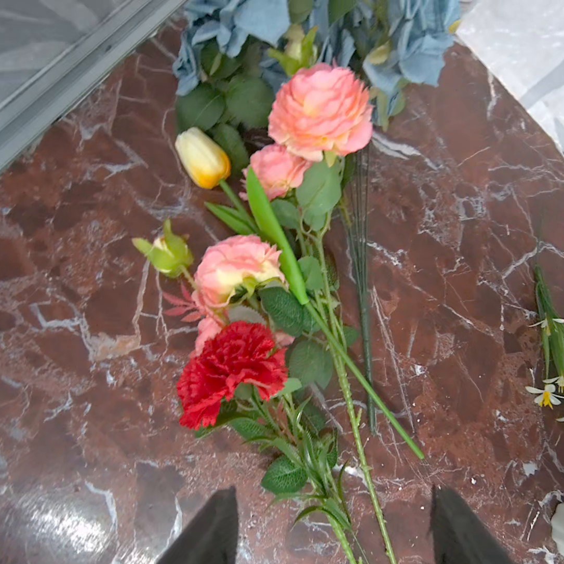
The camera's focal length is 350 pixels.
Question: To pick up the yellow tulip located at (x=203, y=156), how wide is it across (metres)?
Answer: Something like 0.03 metres.

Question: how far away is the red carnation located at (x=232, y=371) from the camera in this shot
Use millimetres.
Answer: Close to 204 millimetres.

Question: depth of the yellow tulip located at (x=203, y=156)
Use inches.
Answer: Maybe 11 inches.

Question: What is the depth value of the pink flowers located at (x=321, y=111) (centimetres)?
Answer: 23 centimetres or so.

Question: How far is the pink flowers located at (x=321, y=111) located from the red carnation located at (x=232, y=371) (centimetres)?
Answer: ~17 centimetres

